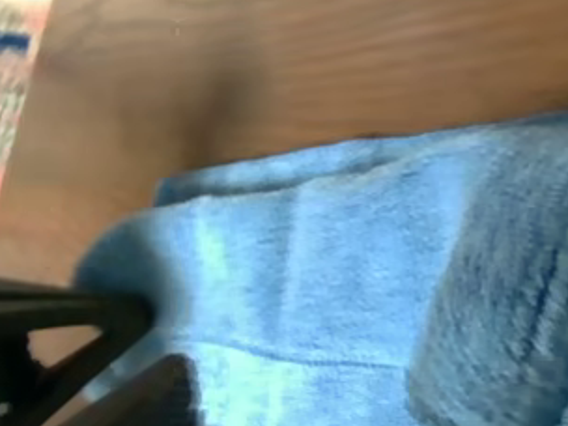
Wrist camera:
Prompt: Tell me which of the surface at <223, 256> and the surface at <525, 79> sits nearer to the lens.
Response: The surface at <525, 79>

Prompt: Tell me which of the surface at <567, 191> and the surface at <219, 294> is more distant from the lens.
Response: The surface at <219, 294>

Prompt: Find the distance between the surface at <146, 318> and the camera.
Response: Approx. 28.5cm

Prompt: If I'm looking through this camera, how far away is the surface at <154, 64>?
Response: Approx. 42.1cm

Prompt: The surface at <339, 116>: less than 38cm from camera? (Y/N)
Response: Y

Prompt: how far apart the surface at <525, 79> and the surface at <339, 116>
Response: Approx. 8.2cm

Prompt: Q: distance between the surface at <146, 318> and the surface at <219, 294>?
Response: Approx. 6.4cm

